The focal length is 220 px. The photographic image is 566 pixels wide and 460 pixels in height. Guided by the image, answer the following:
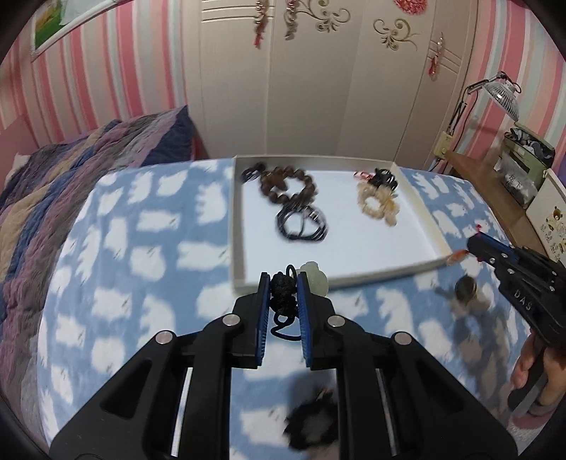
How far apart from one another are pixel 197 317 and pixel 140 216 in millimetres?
197

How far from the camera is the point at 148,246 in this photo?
0.881 feet

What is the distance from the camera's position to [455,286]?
10.59 inches

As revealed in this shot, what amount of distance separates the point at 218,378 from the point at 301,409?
0.181 metres

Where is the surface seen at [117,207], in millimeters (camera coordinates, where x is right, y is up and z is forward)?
(-295, 33, 308)

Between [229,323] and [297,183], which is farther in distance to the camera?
[297,183]

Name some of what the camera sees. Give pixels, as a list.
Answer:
- white tray [238, 226]
- pale jade pendant [316, 280]
- black scrunchie [311, 425]
- small orange charm [456, 255]
- watch [467, 292]

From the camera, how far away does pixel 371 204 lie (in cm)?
36.7

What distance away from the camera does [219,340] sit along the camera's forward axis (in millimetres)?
63

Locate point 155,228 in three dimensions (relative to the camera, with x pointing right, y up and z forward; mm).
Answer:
(-192, -4, 289)

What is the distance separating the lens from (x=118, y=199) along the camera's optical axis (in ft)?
1.049

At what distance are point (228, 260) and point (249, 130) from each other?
0.942 m

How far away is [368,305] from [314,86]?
1000 mm

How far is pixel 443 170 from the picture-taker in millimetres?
1035

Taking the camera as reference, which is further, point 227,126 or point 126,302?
point 227,126

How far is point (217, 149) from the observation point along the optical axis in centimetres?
110.0

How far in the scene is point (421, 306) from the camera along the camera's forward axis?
249 mm

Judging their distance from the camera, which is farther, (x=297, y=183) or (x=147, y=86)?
(x=147, y=86)
